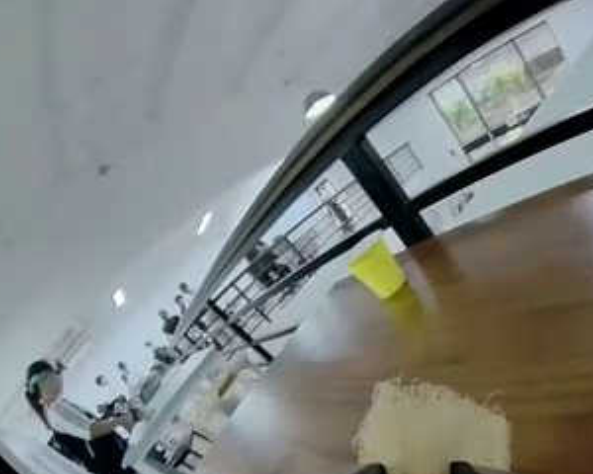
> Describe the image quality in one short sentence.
The image is soft and slightly blurry, with little fine detail in the background.
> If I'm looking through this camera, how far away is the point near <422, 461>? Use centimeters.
8.0
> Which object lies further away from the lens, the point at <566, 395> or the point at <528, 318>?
point at <528, 318>
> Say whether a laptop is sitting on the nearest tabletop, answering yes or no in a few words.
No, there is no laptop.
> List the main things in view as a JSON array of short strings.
["yellow cup", "wooden tabletop", "fuzzy cream-coloured object", "black railing", "people", "window", "ceiling lights"]
